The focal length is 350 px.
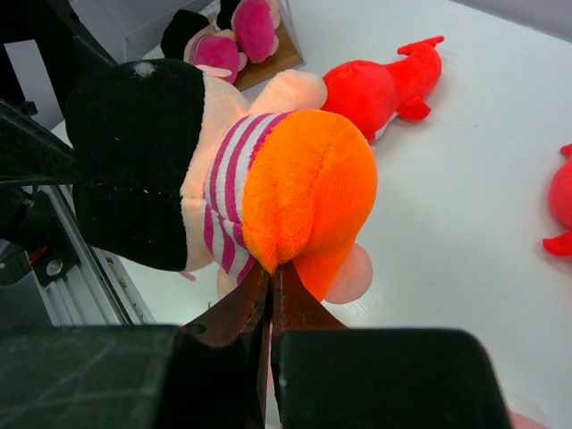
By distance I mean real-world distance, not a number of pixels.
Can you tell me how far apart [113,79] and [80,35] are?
9.1 centimetres

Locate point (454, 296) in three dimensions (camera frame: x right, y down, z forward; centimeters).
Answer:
(18.7, 8.9, 39.4)

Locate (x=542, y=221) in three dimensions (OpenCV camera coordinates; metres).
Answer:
(0.295, 0.005, 0.404)

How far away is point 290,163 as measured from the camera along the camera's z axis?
0.126 m

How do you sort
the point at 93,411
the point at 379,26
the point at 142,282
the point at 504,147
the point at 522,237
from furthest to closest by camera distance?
1. the point at 379,26
2. the point at 142,282
3. the point at 504,147
4. the point at 522,237
5. the point at 93,411

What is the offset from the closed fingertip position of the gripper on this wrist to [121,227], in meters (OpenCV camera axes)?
(-0.073, -0.014, 0.016)

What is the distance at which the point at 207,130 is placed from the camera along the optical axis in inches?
6.16

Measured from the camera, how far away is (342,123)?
0.439 ft

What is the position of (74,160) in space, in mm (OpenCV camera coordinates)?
(-98, -26, 161)

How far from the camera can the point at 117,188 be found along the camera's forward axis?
161mm

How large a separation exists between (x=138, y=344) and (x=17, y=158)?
16.9cm

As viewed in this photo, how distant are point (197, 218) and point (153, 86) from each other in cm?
6.4

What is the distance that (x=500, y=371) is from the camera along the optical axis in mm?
352

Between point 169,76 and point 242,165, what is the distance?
6.4cm

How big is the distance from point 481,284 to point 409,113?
0.788 ft

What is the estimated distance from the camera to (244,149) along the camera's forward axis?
136 mm

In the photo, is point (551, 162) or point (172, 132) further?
point (551, 162)

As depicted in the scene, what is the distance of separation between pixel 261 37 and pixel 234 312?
0.553 metres

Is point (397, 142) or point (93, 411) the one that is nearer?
point (93, 411)

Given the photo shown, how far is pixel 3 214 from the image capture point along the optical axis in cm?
50.6

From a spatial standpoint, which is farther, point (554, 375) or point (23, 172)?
point (554, 375)

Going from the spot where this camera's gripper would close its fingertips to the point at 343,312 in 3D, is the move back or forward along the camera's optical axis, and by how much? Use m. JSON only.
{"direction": "forward", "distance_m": 0.270}

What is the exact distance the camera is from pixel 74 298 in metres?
0.532

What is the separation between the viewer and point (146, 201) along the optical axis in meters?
0.160

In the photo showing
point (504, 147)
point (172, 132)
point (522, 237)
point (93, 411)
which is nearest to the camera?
point (93, 411)

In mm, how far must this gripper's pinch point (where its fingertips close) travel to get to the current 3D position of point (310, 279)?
16

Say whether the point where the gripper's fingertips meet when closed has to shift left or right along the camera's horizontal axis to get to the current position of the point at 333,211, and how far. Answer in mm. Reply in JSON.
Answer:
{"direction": "right", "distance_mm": 22}
